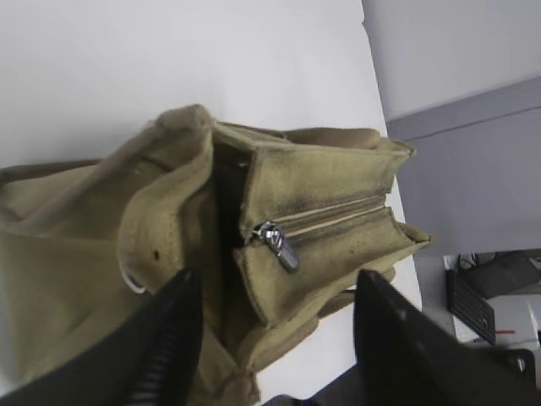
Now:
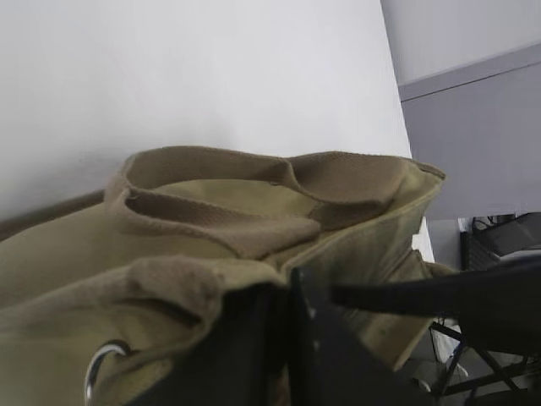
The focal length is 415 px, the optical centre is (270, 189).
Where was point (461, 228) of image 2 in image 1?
[447, 266]
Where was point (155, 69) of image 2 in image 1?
[179, 66]
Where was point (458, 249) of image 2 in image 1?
[444, 286]
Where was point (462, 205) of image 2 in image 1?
[447, 240]
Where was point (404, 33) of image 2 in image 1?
[393, 73]
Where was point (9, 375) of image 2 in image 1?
[53, 260]
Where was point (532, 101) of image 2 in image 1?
[509, 141]
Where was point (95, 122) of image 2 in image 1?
[127, 98]
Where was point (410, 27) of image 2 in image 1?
[399, 68]
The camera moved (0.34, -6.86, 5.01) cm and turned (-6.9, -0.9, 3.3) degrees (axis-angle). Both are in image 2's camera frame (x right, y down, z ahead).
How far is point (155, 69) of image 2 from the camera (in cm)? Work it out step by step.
Match in image 1: (179, 66)
Lens distortion: small
Corrected for the turn = (179, 66) rotated by (6.9, 0.9, -3.3) degrees = (173, 16)
Shift in y = 16 - 69 = -53 px
Pixels from centre = 16 - 189 = -173 px
Depth = (focal length * move down - pixels from centre * move ahead) / shift = (415 * (-6.86) - (-173) * 5.01) / (-53) = (-2846.9 - (-866.73)) / (-53) = -1980.17 / (-53) = 37.4 cm
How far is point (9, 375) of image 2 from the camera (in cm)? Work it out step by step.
Match in image 1: (53, 260)
Lens distortion: small
Corrected for the turn = (53, 260) rotated by (6.9, 0.9, -3.3) degrees = (67, 221)
Shift in y = 221 - 375 = -154 px
Pixels from centre = 221 - 189 = 32 px
Depth = (focal length * move down - pixels from centre * move ahead) / shift = (415 * (-6.86) - 32 * 5.01) / (-154) = (-2846.9 - 160.32) / (-154) = -3007.22 / (-154) = 19.5 cm
